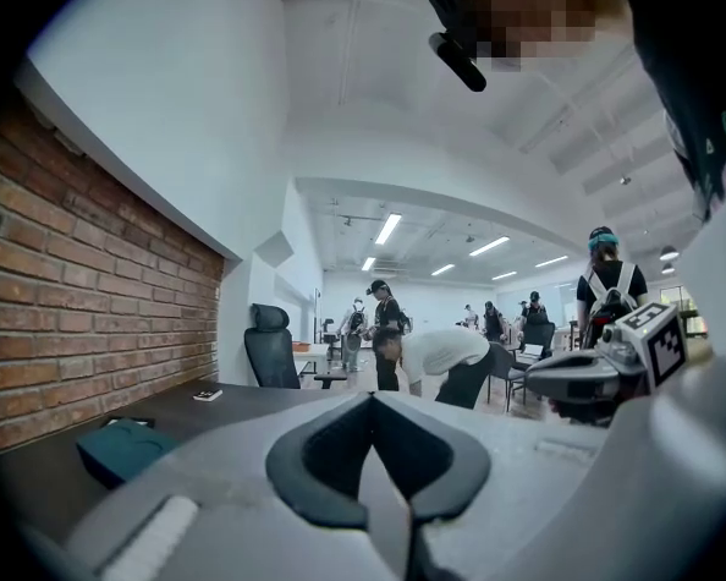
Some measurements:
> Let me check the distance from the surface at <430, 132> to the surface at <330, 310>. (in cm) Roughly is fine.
About 422 centimeters, straight-line.
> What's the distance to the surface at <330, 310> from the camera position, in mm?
Close to 4814 millimeters.
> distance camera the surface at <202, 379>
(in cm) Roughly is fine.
Its depth is about 68 centimeters.
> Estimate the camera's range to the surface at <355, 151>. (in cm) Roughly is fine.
142 centimeters from the camera.
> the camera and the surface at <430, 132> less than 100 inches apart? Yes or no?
Yes.
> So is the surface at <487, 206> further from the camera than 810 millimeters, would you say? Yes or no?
Yes.
